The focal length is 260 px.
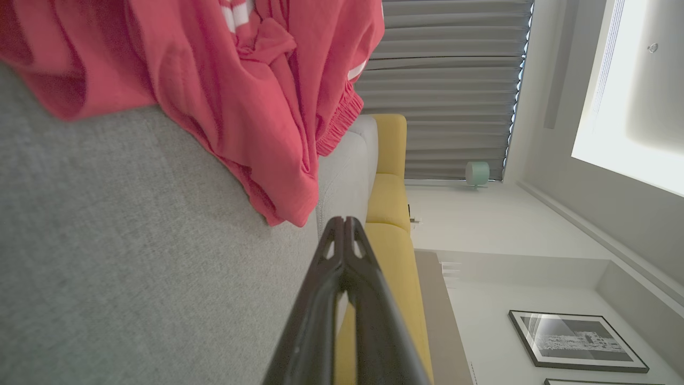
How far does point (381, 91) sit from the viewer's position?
11.032 feet

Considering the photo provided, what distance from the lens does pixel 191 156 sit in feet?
0.47

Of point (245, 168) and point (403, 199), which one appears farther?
point (403, 199)

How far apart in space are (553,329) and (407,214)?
1.17 meters

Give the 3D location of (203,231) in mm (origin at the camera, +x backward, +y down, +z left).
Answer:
(-154, 16, 82)

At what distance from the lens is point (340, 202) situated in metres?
0.76

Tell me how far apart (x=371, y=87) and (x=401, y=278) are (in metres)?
2.81

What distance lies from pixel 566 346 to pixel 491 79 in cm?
292.9

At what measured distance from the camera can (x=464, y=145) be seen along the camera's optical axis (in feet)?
11.41

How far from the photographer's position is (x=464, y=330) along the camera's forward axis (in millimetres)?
1635

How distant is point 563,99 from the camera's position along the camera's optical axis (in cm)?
272.9

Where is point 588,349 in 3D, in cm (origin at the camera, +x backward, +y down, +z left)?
(-143.8, 84.6, -143.4)

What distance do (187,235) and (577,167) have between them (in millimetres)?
3416

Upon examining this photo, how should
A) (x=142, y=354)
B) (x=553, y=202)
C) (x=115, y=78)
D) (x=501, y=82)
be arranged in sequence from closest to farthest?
(x=115, y=78)
(x=142, y=354)
(x=553, y=202)
(x=501, y=82)

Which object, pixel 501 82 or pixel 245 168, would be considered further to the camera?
pixel 501 82

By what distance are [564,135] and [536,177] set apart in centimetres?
63.3

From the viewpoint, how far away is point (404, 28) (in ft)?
10.02

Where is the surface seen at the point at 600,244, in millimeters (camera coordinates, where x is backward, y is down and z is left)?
(-2009, 325, -2077)

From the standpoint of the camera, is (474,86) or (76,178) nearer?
(76,178)

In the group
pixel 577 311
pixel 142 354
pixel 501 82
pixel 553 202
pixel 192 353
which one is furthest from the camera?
pixel 501 82

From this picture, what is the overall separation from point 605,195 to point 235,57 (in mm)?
3132

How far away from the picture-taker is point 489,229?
2322mm

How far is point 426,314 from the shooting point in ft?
4.74
